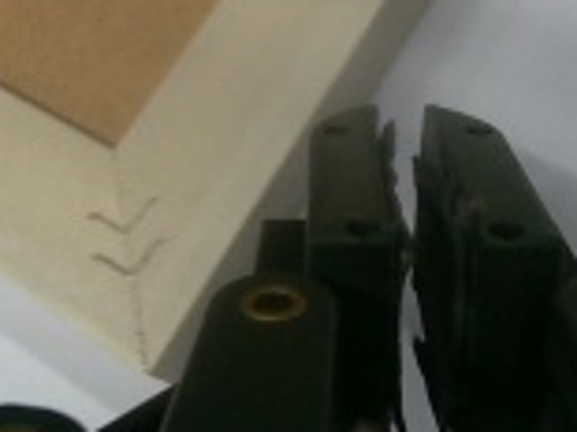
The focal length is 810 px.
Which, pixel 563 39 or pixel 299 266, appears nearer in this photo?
pixel 299 266

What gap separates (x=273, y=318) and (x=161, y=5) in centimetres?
7.2

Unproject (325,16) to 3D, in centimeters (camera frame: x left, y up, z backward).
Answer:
(-0.6, 2.9, -11.7)

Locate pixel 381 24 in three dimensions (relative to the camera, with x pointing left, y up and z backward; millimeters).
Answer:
(-14, 29, -120)

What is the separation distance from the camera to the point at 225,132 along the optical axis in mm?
113

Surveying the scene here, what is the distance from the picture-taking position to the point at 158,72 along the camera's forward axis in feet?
0.401

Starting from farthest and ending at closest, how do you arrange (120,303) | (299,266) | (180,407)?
1. (120,303)
2. (299,266)
3. (180,407)

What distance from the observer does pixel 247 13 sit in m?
0.119

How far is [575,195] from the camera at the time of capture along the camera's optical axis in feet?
0.396

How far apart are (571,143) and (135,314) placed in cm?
7.0

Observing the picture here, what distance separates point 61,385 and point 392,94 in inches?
2.70

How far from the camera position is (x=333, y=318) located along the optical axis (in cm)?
7.0

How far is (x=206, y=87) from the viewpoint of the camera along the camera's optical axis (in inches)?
4.59

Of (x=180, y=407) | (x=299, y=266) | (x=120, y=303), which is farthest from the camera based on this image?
(x=120, y=303)

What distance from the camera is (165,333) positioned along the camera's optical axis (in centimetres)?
10.6

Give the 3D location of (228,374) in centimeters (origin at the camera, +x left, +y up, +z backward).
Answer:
(0.5, -1.2, -6.5)

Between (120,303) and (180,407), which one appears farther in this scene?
(120,303)

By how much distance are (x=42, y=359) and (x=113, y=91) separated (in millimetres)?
43

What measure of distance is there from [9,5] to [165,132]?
0.130 feet

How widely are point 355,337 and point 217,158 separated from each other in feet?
0.140

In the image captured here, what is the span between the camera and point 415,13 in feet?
0.426

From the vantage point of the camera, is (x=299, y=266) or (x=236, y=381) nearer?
(x=236, y=381)

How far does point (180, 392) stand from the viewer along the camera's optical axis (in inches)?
2.48
